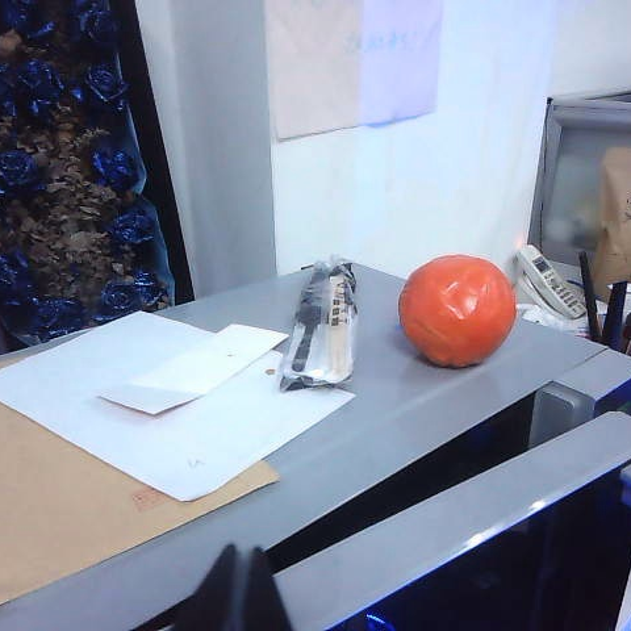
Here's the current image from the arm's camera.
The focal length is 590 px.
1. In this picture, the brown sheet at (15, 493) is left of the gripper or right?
left
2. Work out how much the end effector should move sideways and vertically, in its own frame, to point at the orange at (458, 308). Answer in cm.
right: 10.4, then down: 9.6
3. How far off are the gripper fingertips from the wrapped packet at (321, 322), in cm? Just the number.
36.3
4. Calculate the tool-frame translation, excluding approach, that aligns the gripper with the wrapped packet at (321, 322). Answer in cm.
right: 2.1, then down: 14.5
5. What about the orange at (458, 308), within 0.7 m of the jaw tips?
Yes
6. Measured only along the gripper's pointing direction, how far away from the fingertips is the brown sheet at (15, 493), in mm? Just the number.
151
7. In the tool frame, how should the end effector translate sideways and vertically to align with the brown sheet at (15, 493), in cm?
left: 13.4, then down: 14.1
